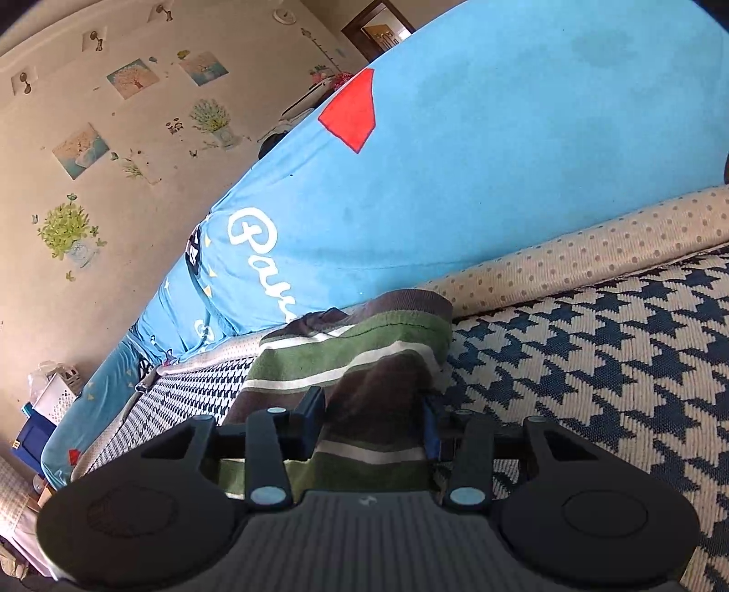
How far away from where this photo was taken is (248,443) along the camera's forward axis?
0.07 metres

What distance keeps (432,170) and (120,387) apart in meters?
1.07

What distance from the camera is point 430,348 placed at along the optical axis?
0.419 feet

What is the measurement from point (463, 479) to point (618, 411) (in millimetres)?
76

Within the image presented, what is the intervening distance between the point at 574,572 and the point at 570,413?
8.7 centimetres

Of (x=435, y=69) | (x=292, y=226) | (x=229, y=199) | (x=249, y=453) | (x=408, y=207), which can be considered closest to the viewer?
(x=249, y=453)

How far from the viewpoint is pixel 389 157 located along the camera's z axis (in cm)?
20.9

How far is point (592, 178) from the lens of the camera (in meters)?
0.14

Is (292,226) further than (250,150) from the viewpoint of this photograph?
No

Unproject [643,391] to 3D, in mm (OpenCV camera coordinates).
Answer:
(99, 27, 89)

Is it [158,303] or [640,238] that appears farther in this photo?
[158,303]

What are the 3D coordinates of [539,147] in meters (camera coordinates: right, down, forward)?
(0.095, -0.093, 0.153)

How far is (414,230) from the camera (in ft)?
0.75

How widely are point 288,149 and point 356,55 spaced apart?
3722mm

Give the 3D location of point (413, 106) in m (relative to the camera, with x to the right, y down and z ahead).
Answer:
(0.029, -0.131, 0.182)

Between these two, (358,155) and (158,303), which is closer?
(358,155)

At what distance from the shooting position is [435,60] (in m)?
0.16

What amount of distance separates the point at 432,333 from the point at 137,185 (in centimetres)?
213.5

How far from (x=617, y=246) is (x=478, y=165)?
9.3cm

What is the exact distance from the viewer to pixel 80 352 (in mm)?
1297

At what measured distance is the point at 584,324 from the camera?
0.426 feet

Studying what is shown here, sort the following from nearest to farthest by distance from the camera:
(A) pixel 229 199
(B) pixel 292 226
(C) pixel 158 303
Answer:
(B) pixel 292 226
(A) pixel 229 199
(C) pixel 158 303

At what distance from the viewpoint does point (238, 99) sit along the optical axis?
1.99m
